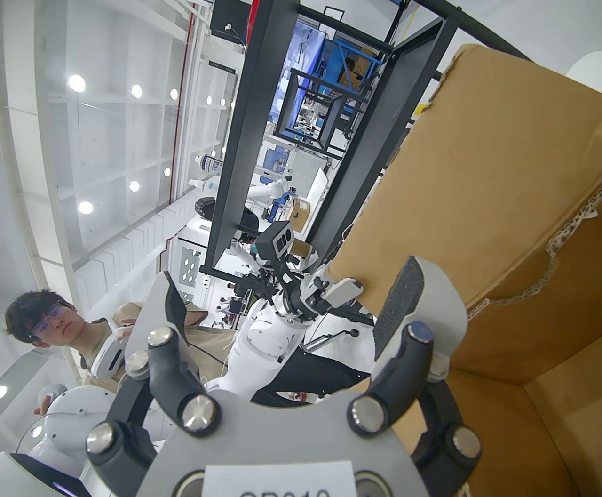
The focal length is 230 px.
Check if point column 502, row 127 is closer to camera than point column 155, row 333.
=> No.
How far from the camera would you say point column 139, row 416 is? In centimetres, please. Tell me briefly.
=> Roughly 7.4 centimetres from the viewpoint.
Say whether point column 161, row 471 is located less than 9 centimetres from the camera that shot this.
=> Yes.
What depth does the camera see point column 208, row 213 at? In centimetres, please. Tell me briefly.
=> Approximately 147.6 centimetres.
How far off is point column 502, row 127 from point column 139, row 416? In centimetres, please. Tell me briefly.
=> Roughly 24.0 centimetres.
distance camera point column 402, row 352
In centimetres, please. Tell me briefly.
=> Maybe 7.0 centimetres.
